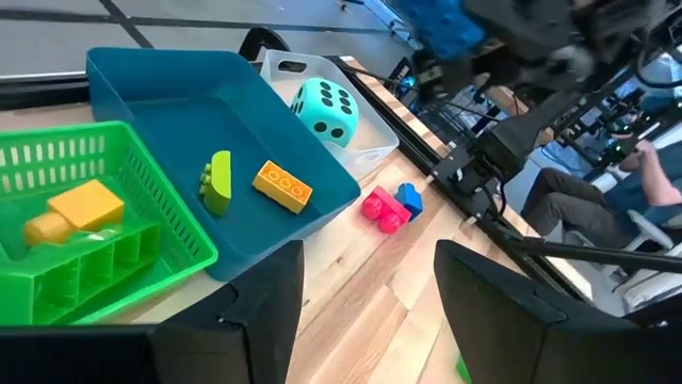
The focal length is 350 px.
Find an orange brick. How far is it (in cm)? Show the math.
Pixel: (283, 182)
Endpoints: (258, 172), (307, 203)
Size in pixels = √((307 − 258)² + (203 − 172)²) = 58 px
True size ≈ 6.7 cm
Distance = focal length × true size ÷ size in pixels = 350 × 6.7 ÷ 58 = 40.4 cm
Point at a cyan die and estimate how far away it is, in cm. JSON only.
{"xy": [324, 109], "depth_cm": 44.4}
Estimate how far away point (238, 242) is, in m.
0.349
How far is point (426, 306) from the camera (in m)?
0.436
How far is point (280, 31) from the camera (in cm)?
281.5
